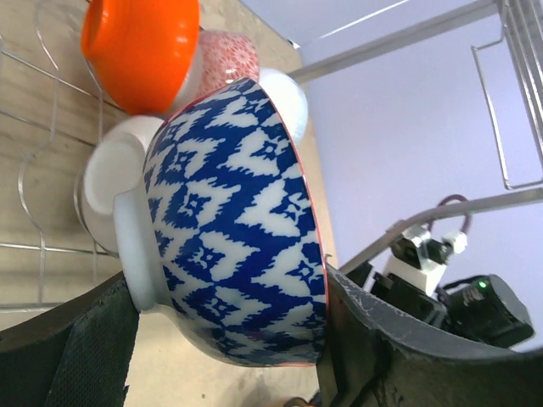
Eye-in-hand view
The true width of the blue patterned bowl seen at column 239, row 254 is 0.047 m.
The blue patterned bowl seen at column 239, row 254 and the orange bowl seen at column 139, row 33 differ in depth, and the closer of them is the blue patterned bowl.
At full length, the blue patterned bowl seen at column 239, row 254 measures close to 0.090 m.
